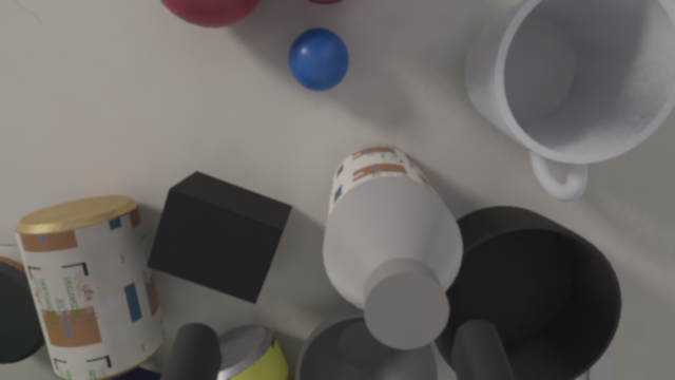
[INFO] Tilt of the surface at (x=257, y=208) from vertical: 0°
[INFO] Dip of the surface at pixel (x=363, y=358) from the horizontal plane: 0°
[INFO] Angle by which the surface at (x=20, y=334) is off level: 0°
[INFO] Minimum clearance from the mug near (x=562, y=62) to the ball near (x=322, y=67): 3.0 inches
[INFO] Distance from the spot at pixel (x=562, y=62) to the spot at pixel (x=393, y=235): 8.2 inches
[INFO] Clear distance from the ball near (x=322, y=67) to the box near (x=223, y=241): 3.3 inches
